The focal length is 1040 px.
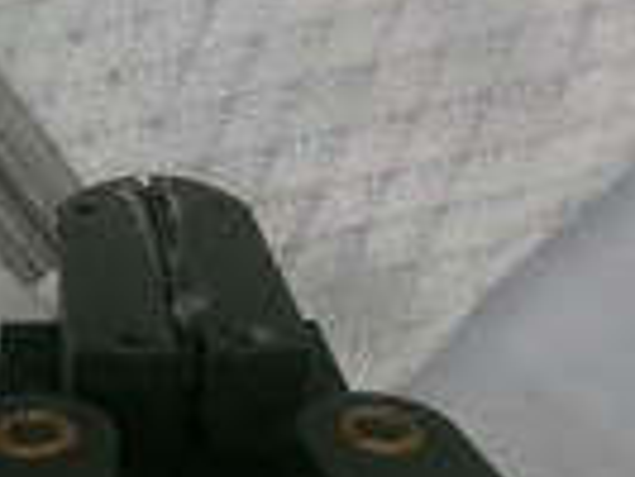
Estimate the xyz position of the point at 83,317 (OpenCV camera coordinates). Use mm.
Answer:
(-18, 6, 77)

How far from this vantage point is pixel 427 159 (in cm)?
12.2

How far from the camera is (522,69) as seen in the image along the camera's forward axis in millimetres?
127

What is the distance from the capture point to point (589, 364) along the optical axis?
115 mm

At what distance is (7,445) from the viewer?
0.065 meters

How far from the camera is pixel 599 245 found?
12.0cm

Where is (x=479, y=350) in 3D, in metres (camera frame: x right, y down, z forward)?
(0.016, 0.012, 0.115)

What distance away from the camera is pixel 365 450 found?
0.226 ft

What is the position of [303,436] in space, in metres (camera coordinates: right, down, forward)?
(-0.001, 0.013, 0.069)

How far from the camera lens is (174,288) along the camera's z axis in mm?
81

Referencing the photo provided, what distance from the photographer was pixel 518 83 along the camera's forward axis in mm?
127

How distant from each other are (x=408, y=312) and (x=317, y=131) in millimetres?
24

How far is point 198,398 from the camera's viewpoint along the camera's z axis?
75mm

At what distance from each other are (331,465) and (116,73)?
71 millimetres

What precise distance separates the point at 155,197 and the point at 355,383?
32 mm
